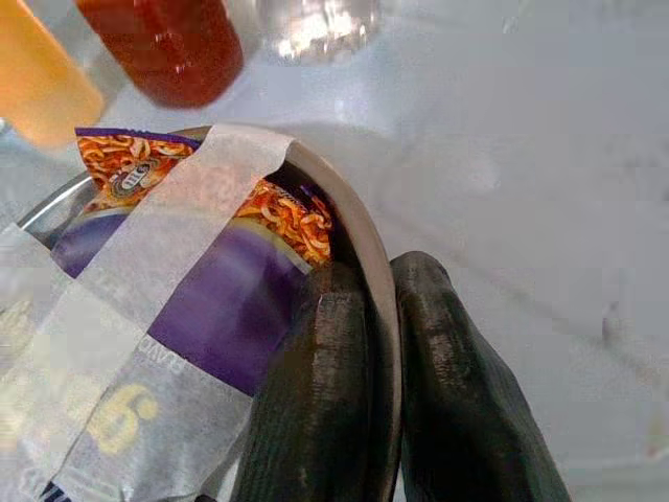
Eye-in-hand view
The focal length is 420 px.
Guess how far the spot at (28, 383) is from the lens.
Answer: about 10.3 cm
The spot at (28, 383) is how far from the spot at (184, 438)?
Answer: about 4.4 cm
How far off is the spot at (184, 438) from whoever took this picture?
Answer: about 9.3 cm
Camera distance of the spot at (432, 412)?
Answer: about 6.0 cm
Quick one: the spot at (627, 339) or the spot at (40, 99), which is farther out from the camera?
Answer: the spot at (40, 99)
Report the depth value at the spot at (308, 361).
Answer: about 6.2 cm
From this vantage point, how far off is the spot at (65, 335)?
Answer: about 10.6 cm
